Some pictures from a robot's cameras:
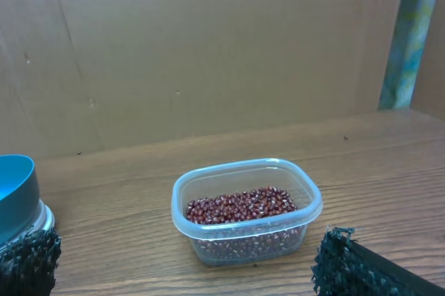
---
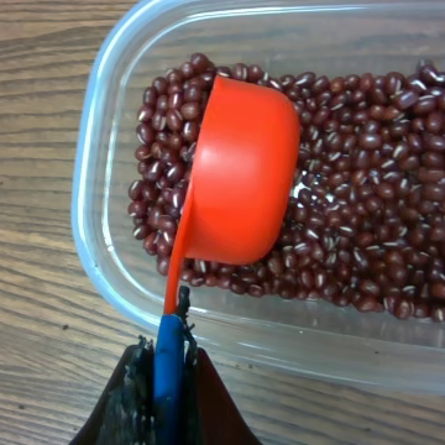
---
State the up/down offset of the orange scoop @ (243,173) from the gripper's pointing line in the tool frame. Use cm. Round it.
up: 4
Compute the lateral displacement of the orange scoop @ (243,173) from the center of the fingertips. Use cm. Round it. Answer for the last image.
right: 2
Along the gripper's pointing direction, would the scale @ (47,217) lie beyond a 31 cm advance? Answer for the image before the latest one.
No
